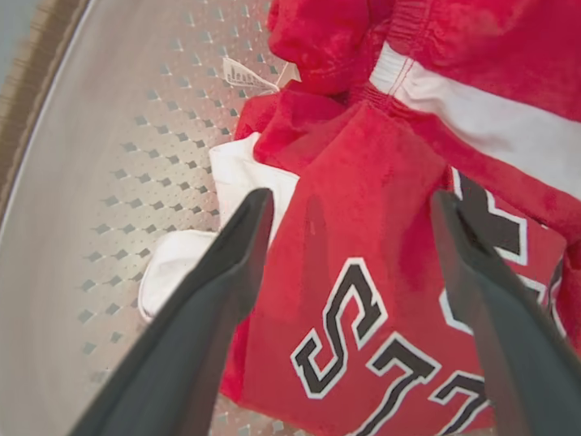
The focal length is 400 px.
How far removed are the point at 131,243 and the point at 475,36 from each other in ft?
0.593

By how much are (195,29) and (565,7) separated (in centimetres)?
16.6

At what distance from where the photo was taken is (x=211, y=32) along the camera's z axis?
0.184 meters

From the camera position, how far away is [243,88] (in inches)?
8.67

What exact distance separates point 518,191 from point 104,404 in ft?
0.552

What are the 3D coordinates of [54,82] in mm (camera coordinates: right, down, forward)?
(-77, -45, 135)

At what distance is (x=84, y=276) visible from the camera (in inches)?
6.83

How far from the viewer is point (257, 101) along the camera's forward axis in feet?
0.712

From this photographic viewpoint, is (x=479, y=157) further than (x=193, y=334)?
Yes

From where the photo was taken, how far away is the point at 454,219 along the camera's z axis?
0.088m

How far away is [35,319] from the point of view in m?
0.156

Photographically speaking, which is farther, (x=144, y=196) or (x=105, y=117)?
(x=144, y=196)

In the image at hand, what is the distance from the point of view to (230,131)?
22.6cm

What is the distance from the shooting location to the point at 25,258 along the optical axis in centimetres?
15.0

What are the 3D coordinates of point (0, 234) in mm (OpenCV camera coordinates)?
(-93, 5, 139)

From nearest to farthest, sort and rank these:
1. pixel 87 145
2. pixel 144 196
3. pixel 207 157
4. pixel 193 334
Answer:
1. pixel 193 334
2. pixel 87 145
3. pixel 144 196
4. pixel 207 157

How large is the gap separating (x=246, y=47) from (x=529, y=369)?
195 mm

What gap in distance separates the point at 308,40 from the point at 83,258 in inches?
5.59

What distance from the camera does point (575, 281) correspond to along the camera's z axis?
0.169m

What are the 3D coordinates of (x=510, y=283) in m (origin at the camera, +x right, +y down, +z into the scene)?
(0.042, 0.013, 0.071)

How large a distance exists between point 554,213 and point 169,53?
18.2cm

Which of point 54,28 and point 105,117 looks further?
point 105,117

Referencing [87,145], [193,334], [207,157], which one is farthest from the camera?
[207,157]
